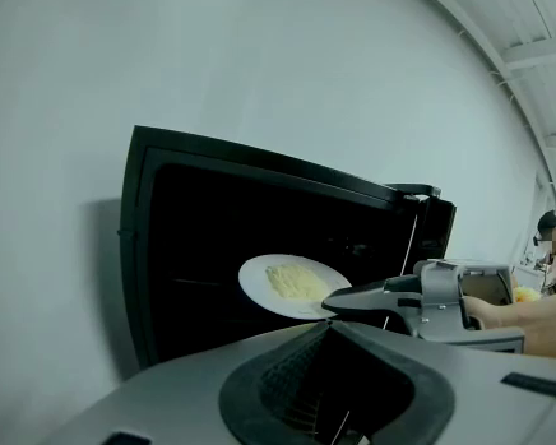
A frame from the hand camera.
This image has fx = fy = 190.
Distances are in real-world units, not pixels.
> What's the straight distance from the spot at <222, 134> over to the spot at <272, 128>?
7.4 in
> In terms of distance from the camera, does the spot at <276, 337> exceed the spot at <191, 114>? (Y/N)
N
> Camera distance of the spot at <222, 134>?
27.6 in
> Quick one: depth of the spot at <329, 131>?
29.4 in
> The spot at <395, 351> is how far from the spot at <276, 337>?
2.2 in
